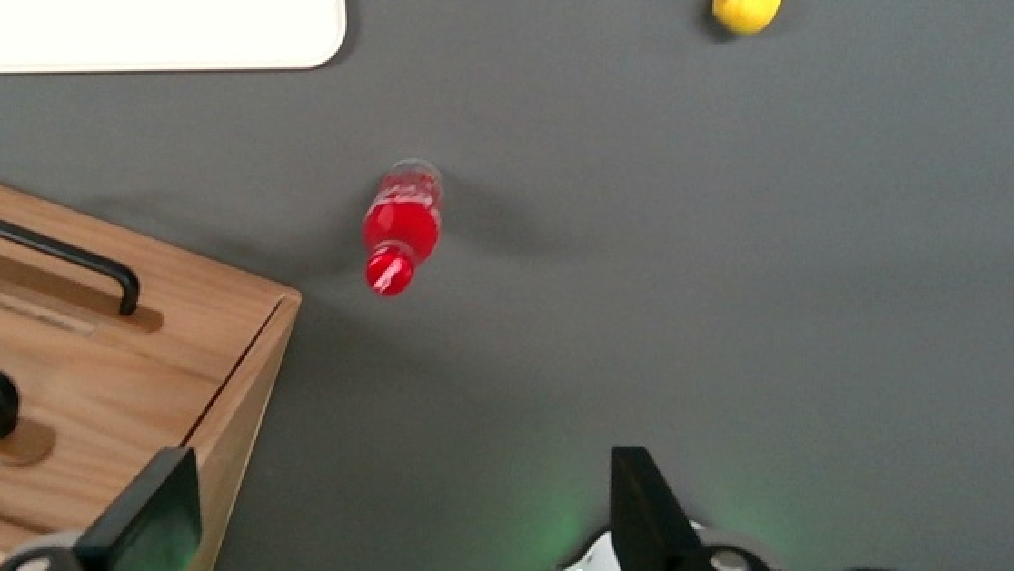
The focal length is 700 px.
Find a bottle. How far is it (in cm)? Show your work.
Pixel: (402, 220)
Endpoints: (364, 226), (438, 230)
Span in the image = √((438 − 364)² + (230 − 226)²) = 74 px
Real span ≈ 5.0 cm
Distance from the camera = focal length × real span ÷ span in the image = 700 × 5.0 ÷ 74 = 47.3 cm
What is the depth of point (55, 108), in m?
0.570
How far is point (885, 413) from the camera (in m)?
0.643
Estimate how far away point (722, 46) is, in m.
0.543
